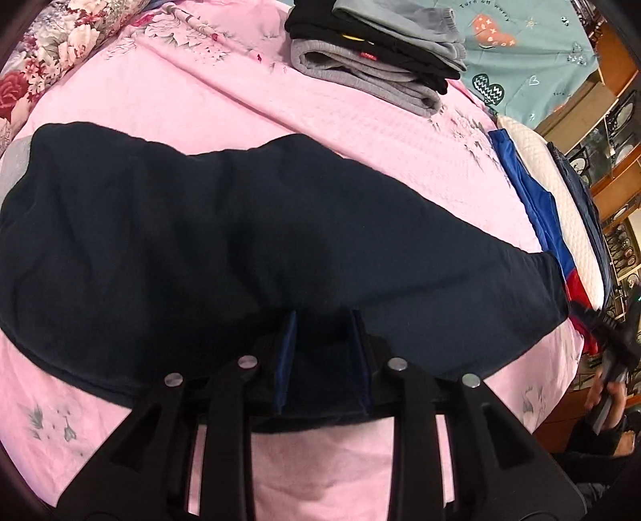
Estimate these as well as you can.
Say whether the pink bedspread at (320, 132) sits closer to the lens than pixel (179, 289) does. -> no
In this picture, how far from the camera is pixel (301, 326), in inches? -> 4.7 inches
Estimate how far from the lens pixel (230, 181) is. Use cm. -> 13.1 centimetres
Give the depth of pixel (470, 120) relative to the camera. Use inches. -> 17.6 inches
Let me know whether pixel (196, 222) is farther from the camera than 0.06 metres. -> yes
